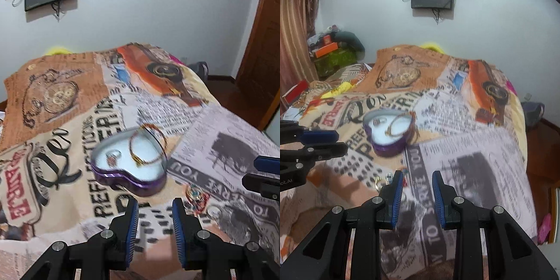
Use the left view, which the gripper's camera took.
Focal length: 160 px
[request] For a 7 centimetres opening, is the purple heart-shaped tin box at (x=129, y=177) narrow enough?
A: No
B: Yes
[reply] A
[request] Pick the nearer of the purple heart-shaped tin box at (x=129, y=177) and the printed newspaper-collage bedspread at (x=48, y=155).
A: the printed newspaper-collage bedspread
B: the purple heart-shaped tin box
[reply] B
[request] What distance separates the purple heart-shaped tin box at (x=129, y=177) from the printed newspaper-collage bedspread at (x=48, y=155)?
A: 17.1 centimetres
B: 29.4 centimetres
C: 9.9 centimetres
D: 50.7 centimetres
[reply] A
